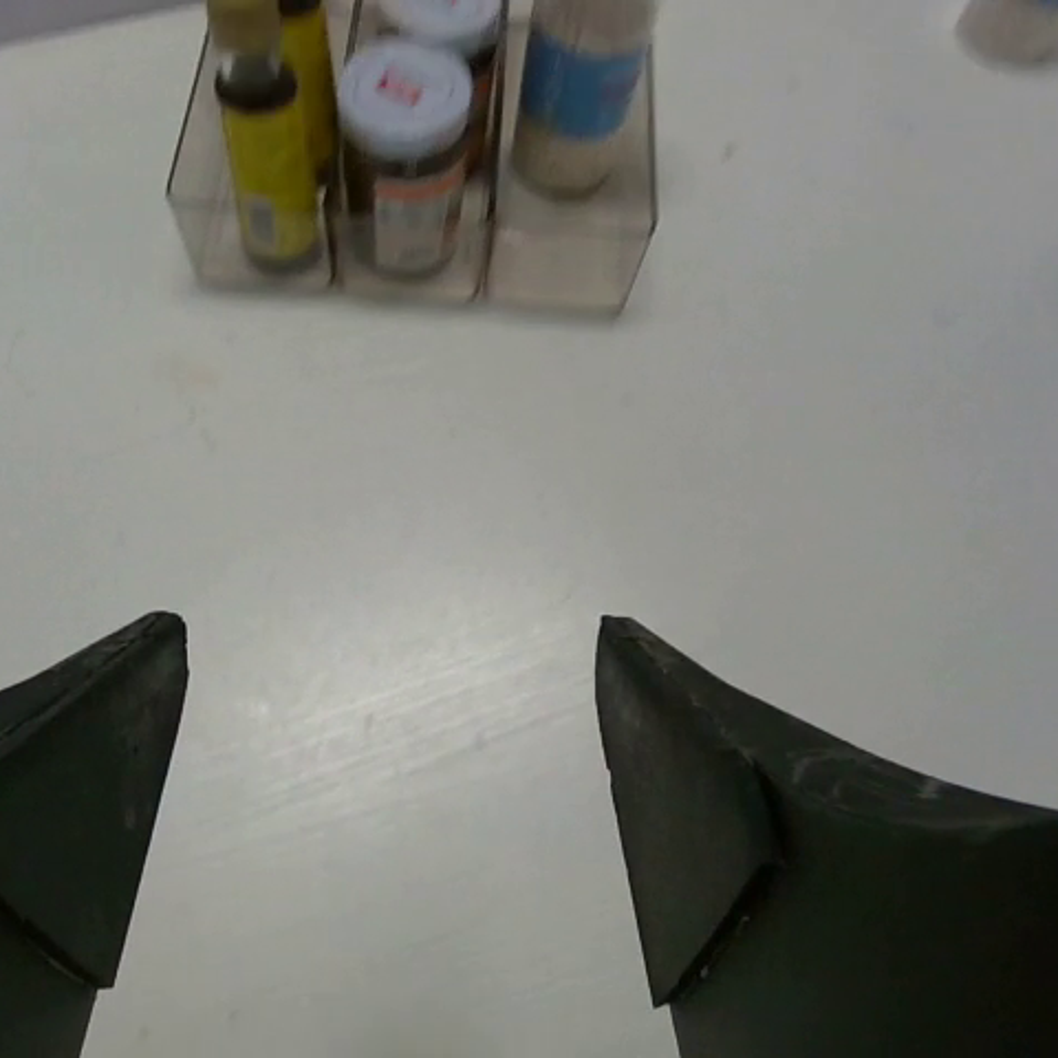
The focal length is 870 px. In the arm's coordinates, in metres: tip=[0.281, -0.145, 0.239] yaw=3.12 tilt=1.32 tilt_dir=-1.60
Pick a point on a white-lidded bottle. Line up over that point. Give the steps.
White-lidded bottle: pixel (589, 45)
Going straight down, the gripper lands at: (389, 812)
Error right in the picture ≈ 0.089 m
Error up in the picture ≈ 0.333 m
Picture right, in the arm's axes = (cos(yaw), sin(yaw)) = (cos(3.12), sin(3.12)) = (-1.000, 0.022)
Picture up, in the arm's axes = (-sin(yaw), cos(yaw)) = (-0.022, -1.000)
Move = error right × picture right + error up × picture up = 0.089 × (-1.000, 0.022) + 0.333 × (-0.022, -1.000) = (-0.096, -0.331) m
Target = tip + move = (0.281, -0.145) + (-0.096, -0.331) = (0.185, -0.476) m
Distance to move = √((-0.096)² + (-0.331)²) = 0.345 m
Lined up before the move (within 0.02 m)? 0.345 ≥ 0.02, so no
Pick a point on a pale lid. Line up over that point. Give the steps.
Pale lid: pixel (406, 93)
Going straight down, the gripper lands at: (389, 812)
Error right in the picture ≈ 0.004 m
Error up in the picture ≈ 0.297 m
Picture right, in the arm's axes = (cos(yaw), sin(yaw)) = (cos(3.12), sin(3.12)) = (-1.000, 0.022)
Picture up, in the arm's axes = (-sin(yaw), cos(yaw)) = (-0.022, -1.000)
Move = error right × picture right + error up × picture up = 0.004 × (-1.000, 0.022) + 0.297 × (-0.022, -1.000) = (-0.011, -0.297) m
Target = tip + move = (0.281, -0.145) + (-0.011, -0.297) = (0.270, -0.442) m
Distance to move = √((-0.011)² + (-0.297)²) = 0.297 m
Lined up before the move (within 0.02 m)? 0.297 ≥ 0.02, so no
